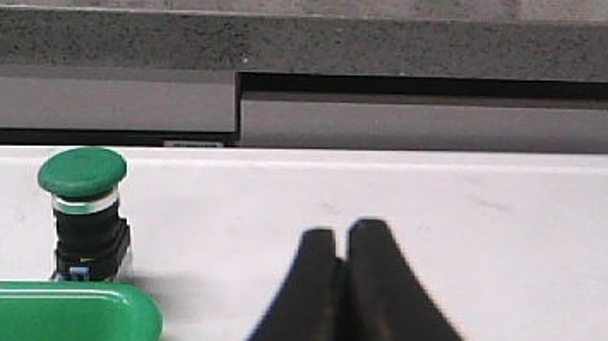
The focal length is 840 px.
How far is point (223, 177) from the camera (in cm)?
53.2
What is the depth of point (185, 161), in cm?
54.8
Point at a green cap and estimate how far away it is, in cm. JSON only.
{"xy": [79, 172], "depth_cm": 38.7}
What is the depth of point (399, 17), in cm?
53.2
